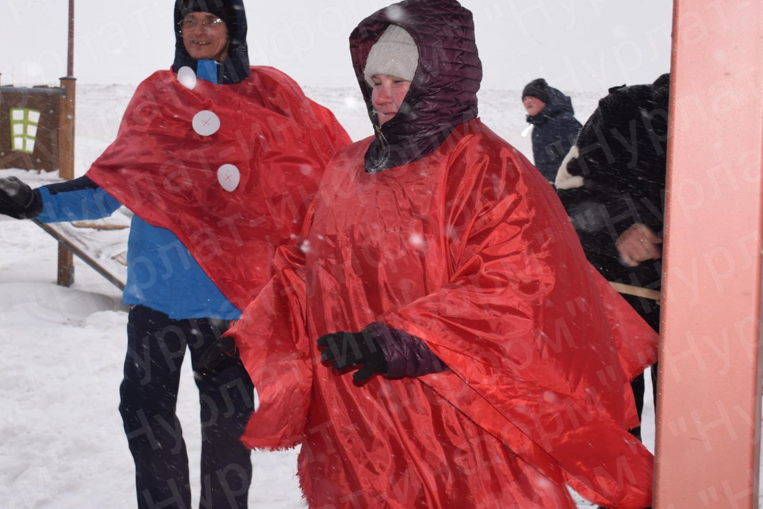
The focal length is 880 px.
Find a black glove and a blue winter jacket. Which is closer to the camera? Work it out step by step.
Black glove: pixel (354, 354), depth ~ 175.7 cm
Blue winter jacket: pixel (147, 248), depth ~ 290.0 cm
Compare the depths: 175.7 < 290.0
Answer: black glove
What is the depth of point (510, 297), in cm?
177.2
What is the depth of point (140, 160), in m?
2.951
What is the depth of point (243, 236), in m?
2.910
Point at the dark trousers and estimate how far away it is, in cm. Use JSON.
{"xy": [639, 380], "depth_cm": 286.7}
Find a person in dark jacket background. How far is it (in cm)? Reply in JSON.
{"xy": [623, 195], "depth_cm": 283.4}
